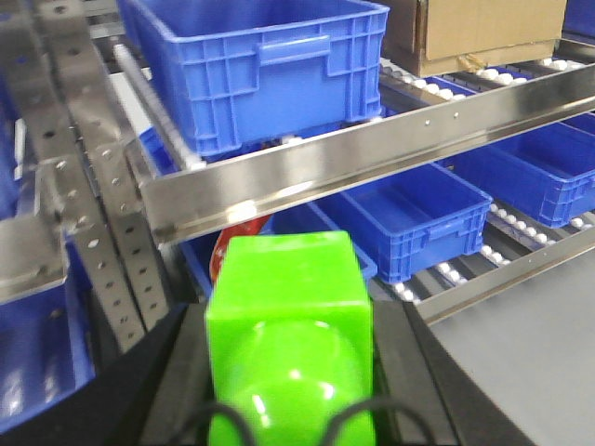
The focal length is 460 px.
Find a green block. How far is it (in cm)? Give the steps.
Position in the image: (284, 279)
Edge pixels: (209, 344), (372, 335)
Span in pixels = √((372 − 209)² + (344 − 335)²) = 163 px
Actual span ≈ 3.3 cm
Depth = focal length × actual span / span in pixels = 460 × 3.3 / 163 = 9.3 cm
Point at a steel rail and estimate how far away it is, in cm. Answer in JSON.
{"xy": [372, 148], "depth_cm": 69.3}
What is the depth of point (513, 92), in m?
0.772
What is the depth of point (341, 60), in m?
0.680
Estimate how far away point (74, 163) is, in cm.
64.6
